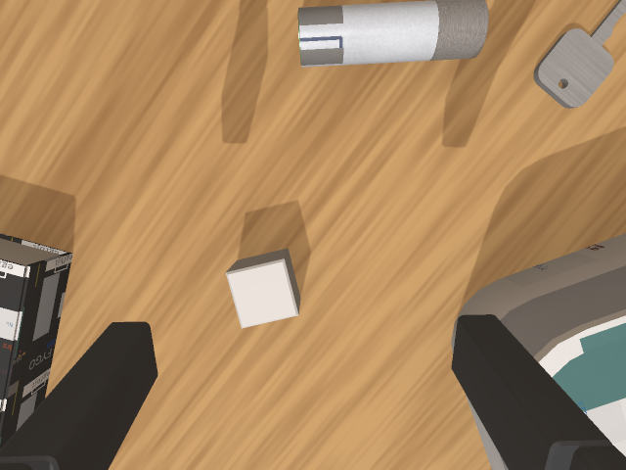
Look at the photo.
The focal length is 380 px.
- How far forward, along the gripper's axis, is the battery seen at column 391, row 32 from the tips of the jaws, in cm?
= 6.8
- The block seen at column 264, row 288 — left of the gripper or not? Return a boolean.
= true
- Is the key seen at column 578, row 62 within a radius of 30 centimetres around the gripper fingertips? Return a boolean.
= true
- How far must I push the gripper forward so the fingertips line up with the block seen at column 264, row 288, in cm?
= 4.9
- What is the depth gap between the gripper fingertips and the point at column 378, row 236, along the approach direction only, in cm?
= 7.4
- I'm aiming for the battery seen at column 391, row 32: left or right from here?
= right
